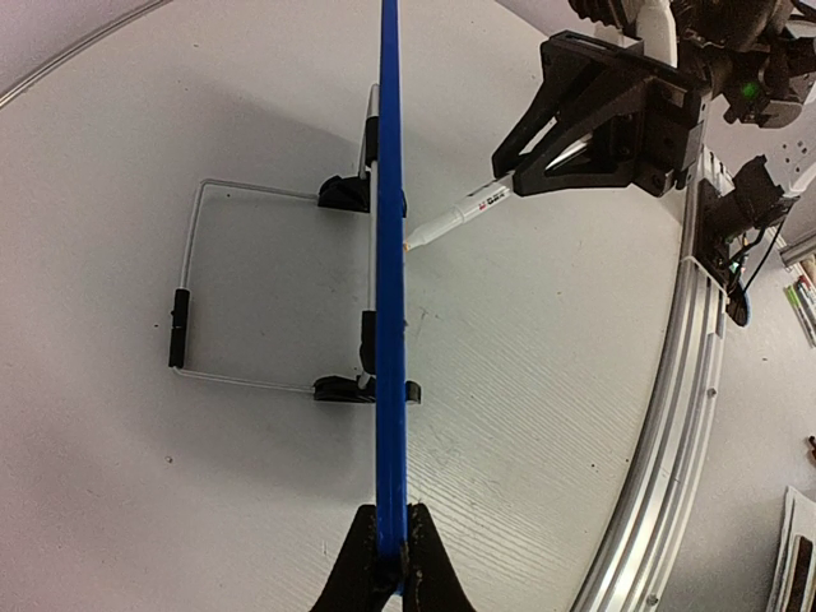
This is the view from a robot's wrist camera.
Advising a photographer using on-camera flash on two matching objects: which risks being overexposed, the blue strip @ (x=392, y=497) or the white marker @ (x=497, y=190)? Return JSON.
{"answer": "the blue strip"}
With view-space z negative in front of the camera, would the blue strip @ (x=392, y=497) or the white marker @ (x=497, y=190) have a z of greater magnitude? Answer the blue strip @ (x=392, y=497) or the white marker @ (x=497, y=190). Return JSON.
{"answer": "the white marker"}
